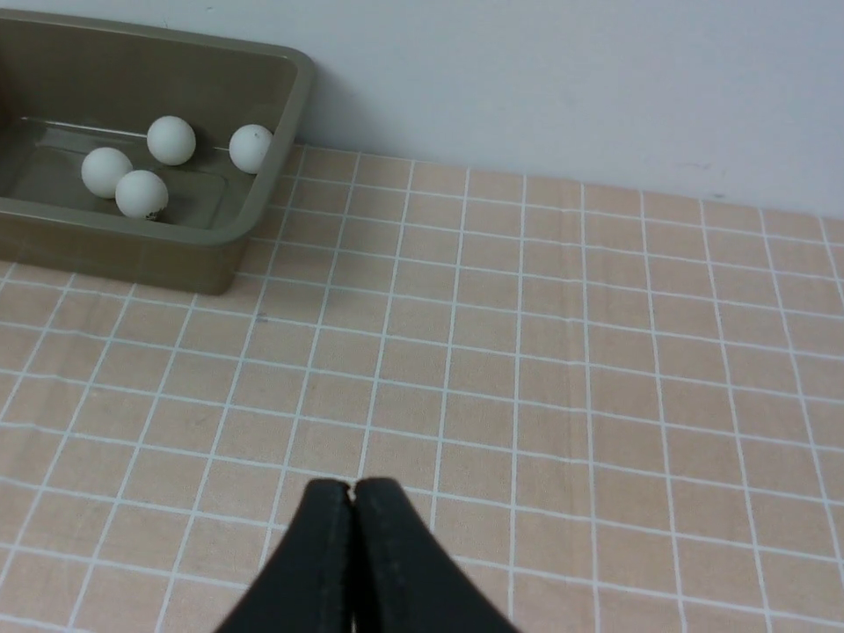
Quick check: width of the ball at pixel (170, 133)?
Approx. 1.5 in
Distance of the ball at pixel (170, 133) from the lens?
Approx. 25.6 in
